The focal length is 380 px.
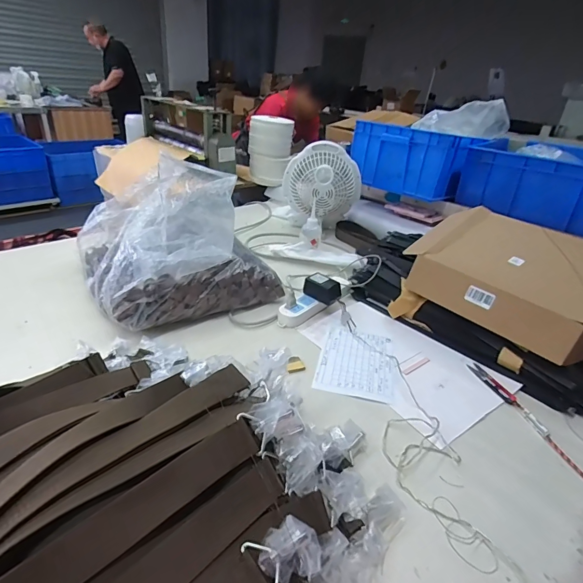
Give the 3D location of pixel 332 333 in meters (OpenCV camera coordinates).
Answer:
(0.086, 0.090, 0.806)

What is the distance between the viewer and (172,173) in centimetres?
77.3

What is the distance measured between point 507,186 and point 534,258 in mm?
509

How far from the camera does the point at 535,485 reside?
1.737ft

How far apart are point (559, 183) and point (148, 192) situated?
109.5cm

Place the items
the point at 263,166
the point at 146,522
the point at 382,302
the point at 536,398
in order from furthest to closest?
the point at 263,166, the point at 382,302, the point at 536,398, the point at 146,522

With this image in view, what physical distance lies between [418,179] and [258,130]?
0.667 metres

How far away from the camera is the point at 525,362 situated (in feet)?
2.359

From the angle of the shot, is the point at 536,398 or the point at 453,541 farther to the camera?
the point at 536,398

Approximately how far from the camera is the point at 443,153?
1.165m

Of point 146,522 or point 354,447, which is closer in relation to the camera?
point 146,522

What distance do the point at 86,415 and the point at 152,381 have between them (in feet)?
0.285

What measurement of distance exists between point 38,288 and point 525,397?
1.026 m

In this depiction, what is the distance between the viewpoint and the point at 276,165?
1.546m

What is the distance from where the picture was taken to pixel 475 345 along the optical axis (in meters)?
0.774

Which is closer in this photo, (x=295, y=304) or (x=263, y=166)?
(x=295, y=304)

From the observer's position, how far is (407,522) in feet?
1.497

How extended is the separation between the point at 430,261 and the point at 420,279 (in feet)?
0.147

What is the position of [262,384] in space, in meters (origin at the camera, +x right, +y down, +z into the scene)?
(-0.035, 0.114, 0.467)

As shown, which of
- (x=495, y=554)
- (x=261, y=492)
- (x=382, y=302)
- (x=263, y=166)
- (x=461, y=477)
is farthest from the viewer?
(x=263, y=166)

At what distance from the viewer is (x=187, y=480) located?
0.359 meters

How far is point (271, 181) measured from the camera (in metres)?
1.526

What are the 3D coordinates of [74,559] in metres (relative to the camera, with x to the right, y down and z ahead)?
(-0.177, 0.217, 0.309)
